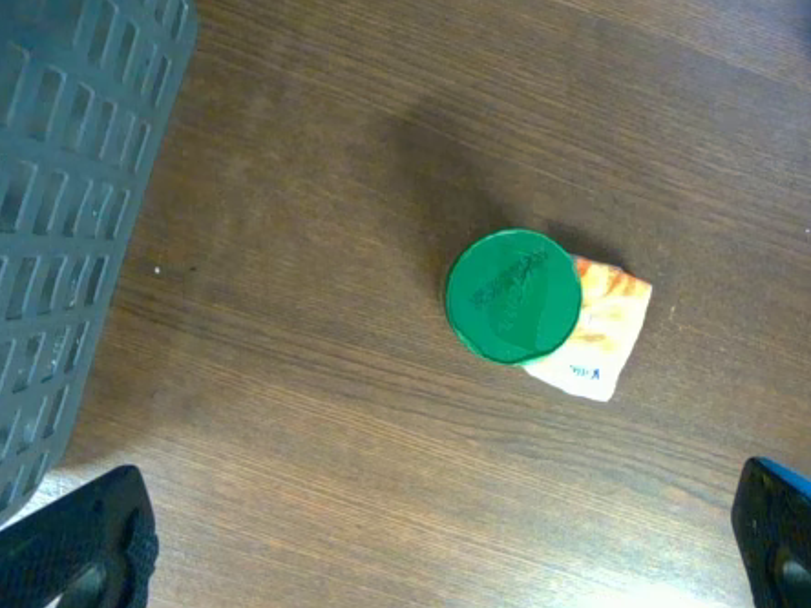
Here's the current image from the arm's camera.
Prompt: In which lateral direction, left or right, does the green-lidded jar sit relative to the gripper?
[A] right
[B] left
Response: [A] right

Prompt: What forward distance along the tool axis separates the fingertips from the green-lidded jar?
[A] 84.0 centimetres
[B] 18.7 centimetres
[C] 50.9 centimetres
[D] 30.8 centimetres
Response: [B] 18.7 centimetres

